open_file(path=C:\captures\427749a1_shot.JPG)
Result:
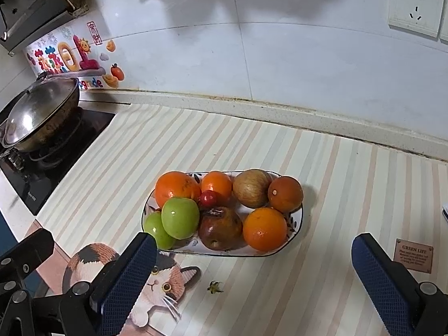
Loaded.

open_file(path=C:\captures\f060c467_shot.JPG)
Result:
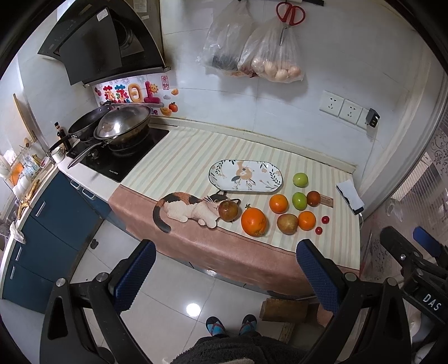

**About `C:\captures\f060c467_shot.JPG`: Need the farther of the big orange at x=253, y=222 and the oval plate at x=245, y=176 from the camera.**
oval plate

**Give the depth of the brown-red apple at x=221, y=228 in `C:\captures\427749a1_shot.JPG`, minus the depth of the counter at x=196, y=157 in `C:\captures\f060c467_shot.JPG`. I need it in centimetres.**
-39.8

